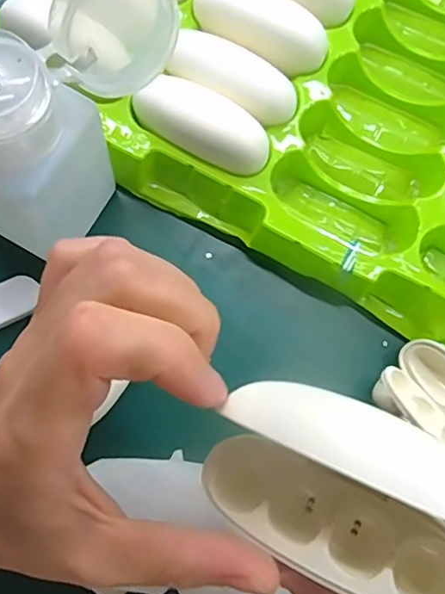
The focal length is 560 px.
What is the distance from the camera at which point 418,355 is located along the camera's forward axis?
268 millimetres

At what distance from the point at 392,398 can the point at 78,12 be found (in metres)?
0.197

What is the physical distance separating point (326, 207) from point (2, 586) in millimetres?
361

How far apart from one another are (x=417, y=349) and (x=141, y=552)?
0.563 feet

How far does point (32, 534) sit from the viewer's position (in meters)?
0.147

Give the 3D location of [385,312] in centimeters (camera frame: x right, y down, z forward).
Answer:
(7.8, 0.8, 27.7)

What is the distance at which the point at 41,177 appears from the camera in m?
0.198

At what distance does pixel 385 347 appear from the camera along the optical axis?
0.913ft

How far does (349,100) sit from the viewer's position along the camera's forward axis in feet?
1.003

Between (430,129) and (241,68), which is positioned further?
(430,129)

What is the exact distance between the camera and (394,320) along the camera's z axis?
0.905ft

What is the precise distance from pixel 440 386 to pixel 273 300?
0.086 m

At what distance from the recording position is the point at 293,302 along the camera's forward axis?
0.283 m

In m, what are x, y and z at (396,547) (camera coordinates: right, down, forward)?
(0.042, 0.061, 0.139)

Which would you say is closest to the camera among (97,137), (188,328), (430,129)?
(188,328)

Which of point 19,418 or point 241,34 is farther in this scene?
point 241,34

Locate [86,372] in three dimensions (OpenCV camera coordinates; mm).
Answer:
(-30, 16, 119)

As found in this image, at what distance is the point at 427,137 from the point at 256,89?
98mm

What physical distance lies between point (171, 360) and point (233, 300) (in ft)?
0.518

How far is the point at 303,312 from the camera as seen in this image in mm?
282

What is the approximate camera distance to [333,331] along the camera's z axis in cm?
28.1

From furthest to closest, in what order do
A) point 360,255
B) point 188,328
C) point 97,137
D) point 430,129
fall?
point 430,129 → point 360,255 → point 97,137 → point 188,328

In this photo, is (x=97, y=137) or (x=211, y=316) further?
(x=97, y=137)
